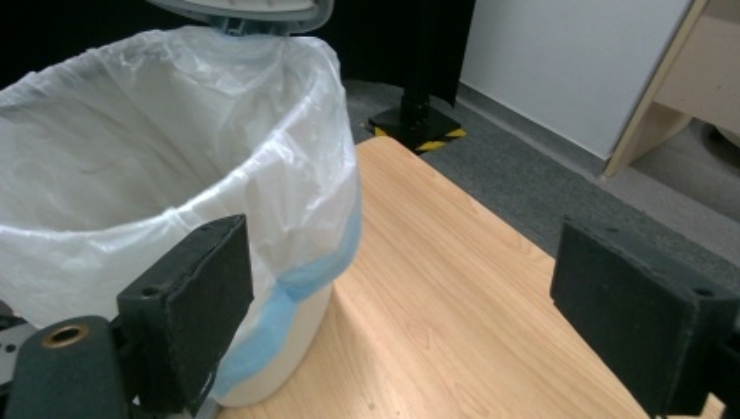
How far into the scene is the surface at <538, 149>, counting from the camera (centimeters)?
157
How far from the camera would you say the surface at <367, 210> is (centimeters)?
50
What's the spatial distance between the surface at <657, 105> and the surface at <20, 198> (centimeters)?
163
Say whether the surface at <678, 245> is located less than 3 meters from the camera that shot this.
yes
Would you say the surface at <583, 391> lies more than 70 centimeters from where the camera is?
no
